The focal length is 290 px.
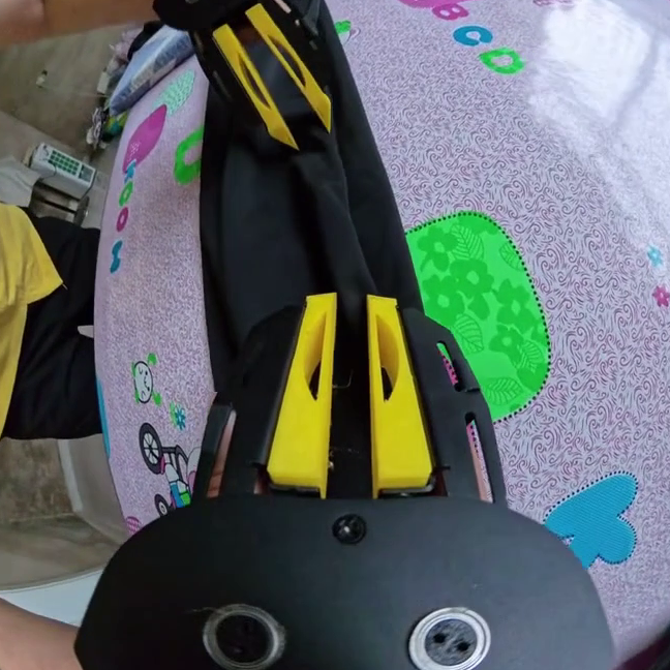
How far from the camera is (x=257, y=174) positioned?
0.242 m

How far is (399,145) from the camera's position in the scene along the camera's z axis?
0.207 meters

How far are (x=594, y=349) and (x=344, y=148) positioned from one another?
24.2 cm

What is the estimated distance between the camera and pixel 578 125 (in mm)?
146

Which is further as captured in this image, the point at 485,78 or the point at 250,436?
the point at 485,78

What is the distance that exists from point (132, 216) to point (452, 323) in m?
0.450

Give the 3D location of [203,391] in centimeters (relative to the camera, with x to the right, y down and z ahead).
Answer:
(-12.6, 5.6, 26.4)

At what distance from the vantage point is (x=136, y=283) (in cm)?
32.7

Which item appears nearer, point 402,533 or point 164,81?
point 402,533

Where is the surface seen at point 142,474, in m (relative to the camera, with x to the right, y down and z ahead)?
(-0.241, 0.179, 0.301)

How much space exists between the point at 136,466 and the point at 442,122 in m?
0.502

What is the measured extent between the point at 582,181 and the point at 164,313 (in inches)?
16.27

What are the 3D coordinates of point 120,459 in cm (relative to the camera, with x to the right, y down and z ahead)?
(-29.6, 17.9, 32.4)

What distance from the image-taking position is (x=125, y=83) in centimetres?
39.4

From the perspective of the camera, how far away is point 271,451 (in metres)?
0.067

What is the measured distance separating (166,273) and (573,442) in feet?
1.342

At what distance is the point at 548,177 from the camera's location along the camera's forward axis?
6.27 inches

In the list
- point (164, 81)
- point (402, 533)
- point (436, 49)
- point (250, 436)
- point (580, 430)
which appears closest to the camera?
point (402, 533)

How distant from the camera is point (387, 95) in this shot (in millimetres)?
215

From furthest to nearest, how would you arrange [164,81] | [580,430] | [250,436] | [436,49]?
[164,81]
[436,49]
[580,430]
[250,436]

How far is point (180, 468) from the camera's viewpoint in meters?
0.273

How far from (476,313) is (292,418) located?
15.3cm

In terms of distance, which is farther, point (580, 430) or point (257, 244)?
point (257, 244)
